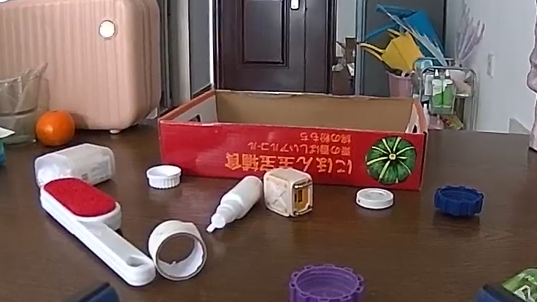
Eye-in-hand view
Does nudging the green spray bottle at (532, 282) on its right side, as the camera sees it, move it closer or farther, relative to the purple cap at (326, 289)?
Closer.
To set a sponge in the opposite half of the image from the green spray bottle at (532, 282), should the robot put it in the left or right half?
Left.
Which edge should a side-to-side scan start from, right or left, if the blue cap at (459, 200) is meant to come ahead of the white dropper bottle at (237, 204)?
Right.
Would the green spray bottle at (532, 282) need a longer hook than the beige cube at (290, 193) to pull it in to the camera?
No.
